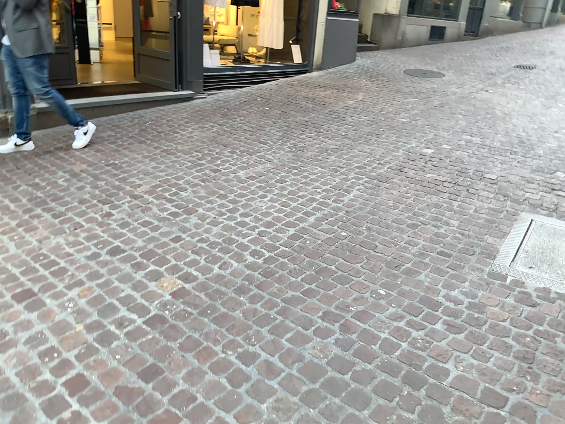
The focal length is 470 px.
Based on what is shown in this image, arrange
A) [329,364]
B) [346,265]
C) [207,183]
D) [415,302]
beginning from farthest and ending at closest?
[207,183]
[346,265]
[415,302]
[329,364]

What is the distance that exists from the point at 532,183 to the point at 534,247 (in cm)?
114

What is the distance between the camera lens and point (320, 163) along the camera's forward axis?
417cm

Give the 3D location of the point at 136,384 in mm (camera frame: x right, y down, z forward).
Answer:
(-550, 670, 1826)

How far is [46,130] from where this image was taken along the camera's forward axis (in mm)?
4762

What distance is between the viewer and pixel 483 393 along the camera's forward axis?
179 centimetres

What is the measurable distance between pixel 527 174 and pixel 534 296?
193 cm

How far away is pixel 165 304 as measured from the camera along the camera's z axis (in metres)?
2.29

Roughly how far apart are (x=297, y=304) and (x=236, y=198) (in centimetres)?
134

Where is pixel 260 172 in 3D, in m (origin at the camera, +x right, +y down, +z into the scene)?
(-0.15, -0.34, 3.94)

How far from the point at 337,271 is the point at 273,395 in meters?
0.95

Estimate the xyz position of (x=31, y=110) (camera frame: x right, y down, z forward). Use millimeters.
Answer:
(-2236, -922, 4242)

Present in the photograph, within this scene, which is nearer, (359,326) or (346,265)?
(359,326)

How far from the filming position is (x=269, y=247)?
2822 mm

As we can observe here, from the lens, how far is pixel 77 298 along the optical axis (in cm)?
234

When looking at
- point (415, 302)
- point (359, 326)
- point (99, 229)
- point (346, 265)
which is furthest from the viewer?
point (99, 229)

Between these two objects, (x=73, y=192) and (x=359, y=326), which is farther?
(x=73, y=192)

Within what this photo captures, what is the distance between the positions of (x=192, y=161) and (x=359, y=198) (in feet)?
5.08

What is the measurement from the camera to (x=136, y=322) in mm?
2164

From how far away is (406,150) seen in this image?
4.54 m

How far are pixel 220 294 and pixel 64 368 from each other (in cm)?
78

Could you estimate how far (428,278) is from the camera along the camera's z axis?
2.52 meters

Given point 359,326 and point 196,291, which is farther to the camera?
point 196,291
